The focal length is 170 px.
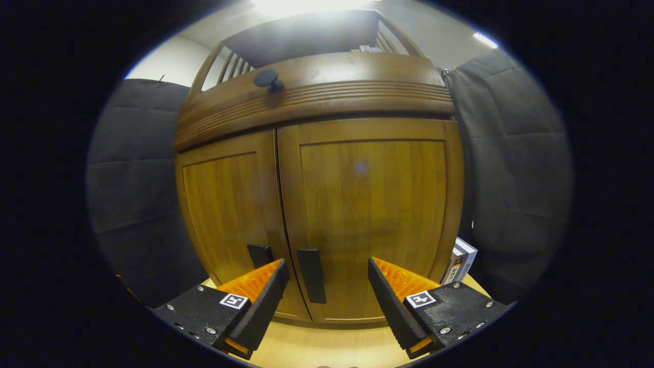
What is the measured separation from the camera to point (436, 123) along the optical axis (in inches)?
6.89

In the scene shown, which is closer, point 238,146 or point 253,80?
point 253,80

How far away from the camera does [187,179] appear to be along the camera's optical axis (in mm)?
250

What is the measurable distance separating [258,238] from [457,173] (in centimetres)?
33.4

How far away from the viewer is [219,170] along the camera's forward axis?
238 mm

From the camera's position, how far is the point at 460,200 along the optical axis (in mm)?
187

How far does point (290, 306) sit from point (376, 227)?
298 mm

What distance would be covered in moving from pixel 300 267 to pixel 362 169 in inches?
7.26

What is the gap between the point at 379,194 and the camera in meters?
0.207

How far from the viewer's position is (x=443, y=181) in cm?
18.8

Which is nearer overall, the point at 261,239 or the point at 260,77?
the point at 260,77

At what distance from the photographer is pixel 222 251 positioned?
272mm

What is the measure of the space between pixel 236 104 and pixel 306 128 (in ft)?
0.469

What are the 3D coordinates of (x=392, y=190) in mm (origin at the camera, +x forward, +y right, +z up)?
(203, 85, -4)

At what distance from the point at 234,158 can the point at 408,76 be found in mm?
308

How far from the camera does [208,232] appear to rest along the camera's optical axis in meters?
0.267

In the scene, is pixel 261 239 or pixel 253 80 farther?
pixel 261 239

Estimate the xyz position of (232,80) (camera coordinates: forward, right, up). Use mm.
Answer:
(207, -185, 236)

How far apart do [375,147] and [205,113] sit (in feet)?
1.049

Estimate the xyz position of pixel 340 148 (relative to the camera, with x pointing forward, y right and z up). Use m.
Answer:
(0.205, 0.015, 0.057)

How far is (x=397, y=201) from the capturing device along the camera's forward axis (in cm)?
20.5
